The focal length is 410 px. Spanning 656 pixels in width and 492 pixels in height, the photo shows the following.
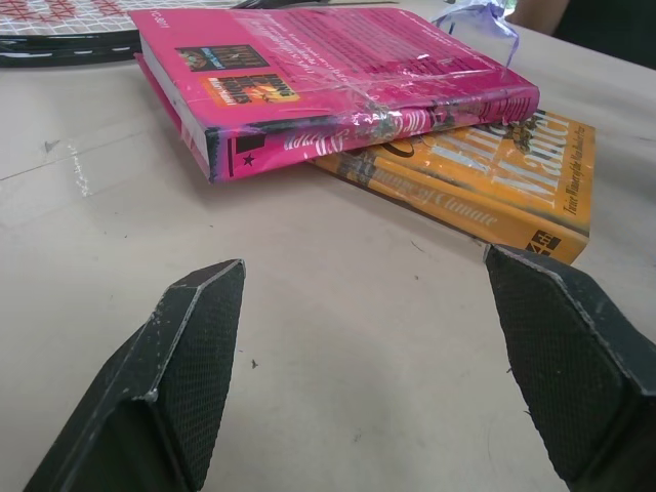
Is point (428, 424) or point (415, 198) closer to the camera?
point (428, 424)

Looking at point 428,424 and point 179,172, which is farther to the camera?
point 179,172

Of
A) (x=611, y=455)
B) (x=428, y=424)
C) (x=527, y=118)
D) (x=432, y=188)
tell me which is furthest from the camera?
(x=527, y=118)

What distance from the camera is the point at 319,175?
24.8cm

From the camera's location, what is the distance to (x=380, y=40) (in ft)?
0.966

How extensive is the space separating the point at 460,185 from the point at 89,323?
18.4cm

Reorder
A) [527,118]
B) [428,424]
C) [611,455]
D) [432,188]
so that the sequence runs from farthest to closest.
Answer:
[527,118] > [432,188] > [428,424] > [611,455]

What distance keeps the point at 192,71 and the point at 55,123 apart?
10.0cm

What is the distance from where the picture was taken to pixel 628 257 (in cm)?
23.6

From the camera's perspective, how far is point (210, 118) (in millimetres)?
181

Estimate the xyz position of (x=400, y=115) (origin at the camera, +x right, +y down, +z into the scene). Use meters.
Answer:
(0.039, -0.072, 0.221)

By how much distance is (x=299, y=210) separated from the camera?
21.9 centimetres

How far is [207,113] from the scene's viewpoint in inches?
7.27

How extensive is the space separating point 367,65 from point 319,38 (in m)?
0.048

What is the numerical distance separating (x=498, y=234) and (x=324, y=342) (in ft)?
0.394

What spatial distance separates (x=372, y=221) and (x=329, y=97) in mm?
70

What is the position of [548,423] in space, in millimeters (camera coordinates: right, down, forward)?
(40, 32, 74)

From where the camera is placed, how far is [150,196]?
20.9 centimetres

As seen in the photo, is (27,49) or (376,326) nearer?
(376,326)

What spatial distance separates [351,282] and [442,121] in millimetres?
125

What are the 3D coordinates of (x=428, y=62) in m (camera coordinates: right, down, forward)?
(0.069, -0.128, 0.278)

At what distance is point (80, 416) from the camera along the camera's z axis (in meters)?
0.056

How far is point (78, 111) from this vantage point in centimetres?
25.8
